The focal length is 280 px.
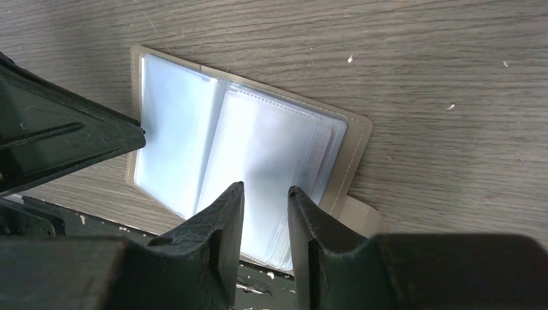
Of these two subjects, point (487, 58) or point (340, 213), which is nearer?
point (487, 58)

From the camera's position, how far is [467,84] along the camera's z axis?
116mm

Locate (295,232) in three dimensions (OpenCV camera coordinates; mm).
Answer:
(9, 27, 104)

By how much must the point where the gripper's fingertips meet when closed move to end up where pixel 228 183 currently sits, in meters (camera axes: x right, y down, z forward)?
(-0.022, -0.003, 0.017)

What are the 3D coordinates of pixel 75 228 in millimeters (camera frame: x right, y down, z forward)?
(-192, 69, 272)

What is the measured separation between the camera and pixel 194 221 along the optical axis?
9.5 centimetres

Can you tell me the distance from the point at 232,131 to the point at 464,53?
114mm

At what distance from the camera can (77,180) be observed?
10.00 inches

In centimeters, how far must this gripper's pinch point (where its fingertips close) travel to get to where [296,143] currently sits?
3.1

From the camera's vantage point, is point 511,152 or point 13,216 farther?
point 13,216

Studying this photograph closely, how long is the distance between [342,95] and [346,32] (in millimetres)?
29

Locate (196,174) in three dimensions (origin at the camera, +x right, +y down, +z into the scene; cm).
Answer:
(-4.7, 1.0, 17.8)

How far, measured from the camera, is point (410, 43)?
12.1cm

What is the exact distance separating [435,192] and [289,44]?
0.10 meters

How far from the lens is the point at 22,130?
0.14 meters

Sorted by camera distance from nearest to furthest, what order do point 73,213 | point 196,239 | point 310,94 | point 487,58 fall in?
point 196,239, point 487,58, point 310,94, point 73,213

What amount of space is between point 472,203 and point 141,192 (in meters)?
0.21

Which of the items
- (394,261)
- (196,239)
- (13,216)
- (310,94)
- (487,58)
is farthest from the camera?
(13,216)

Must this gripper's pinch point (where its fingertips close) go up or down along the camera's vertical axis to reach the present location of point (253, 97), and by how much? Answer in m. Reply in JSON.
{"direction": "up", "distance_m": 0.050}

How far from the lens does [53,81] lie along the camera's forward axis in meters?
0.24

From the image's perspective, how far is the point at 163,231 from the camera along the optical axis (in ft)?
0.71

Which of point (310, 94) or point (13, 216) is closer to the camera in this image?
point (310, 94)

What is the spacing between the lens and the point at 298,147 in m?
0.15

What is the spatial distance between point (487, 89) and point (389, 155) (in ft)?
0.15

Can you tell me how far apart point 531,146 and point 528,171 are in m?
0.01

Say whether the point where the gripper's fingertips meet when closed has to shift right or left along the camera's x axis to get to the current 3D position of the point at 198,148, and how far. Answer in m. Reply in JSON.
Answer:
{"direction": "left", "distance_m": 0.042}

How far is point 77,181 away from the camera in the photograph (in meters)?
0.25
